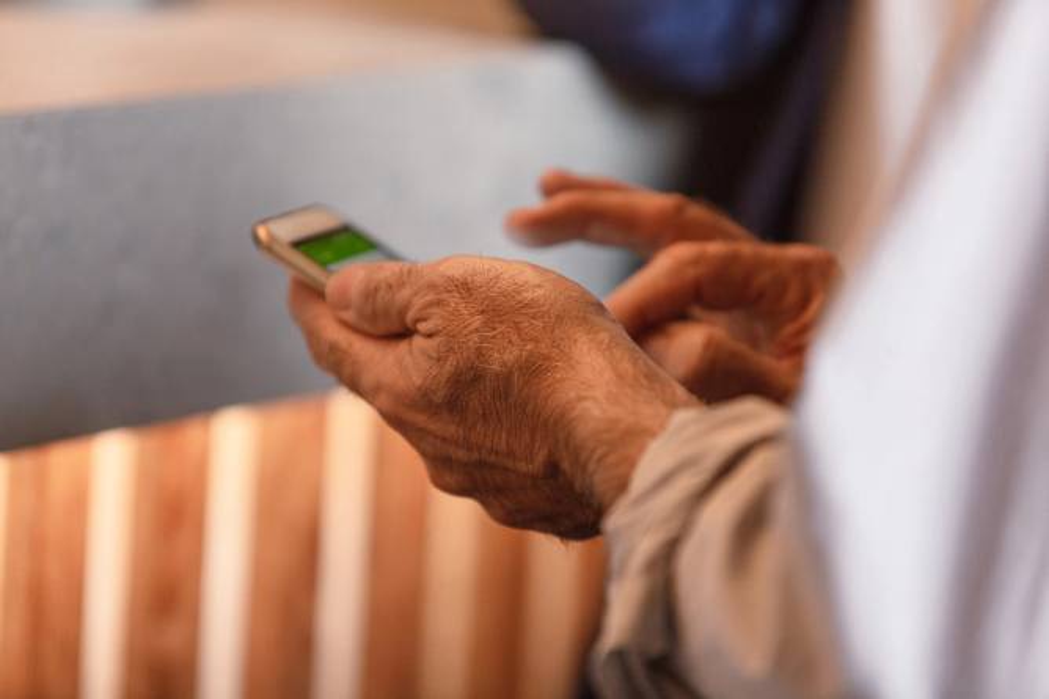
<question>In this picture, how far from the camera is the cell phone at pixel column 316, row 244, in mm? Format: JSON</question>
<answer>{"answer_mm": 845}</answer>
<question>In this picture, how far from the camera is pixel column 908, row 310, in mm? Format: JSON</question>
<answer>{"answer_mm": 619}</answer>
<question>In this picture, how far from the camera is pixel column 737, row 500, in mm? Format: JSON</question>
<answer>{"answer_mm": 636}</answer>
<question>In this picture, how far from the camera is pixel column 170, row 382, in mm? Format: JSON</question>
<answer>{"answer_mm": 928}</answer>
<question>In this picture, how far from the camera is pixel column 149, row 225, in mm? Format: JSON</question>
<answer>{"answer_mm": 897}</answer>
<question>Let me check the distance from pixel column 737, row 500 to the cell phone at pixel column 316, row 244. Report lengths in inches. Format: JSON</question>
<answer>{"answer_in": 10.2}</answer>
